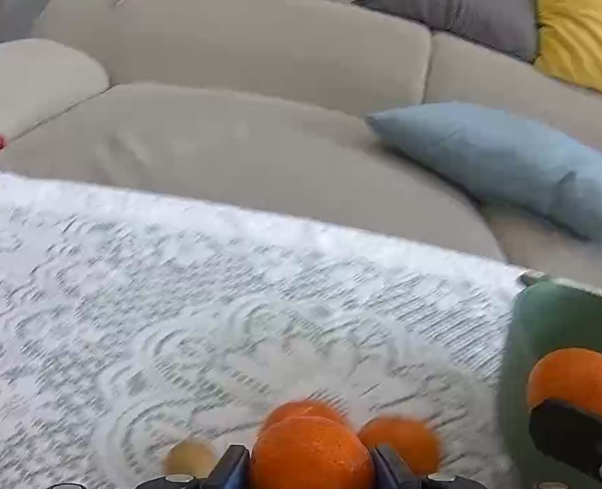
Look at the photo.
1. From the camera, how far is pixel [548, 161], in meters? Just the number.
0.717
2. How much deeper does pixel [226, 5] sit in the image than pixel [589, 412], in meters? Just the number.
1.018
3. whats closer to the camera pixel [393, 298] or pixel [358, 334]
pixel [358, 334]
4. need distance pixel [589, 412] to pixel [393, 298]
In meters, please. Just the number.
0.302
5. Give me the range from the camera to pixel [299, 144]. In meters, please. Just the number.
0.756
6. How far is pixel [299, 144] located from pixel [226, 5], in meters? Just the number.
0.615
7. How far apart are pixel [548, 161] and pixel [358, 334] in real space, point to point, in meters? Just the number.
0.521
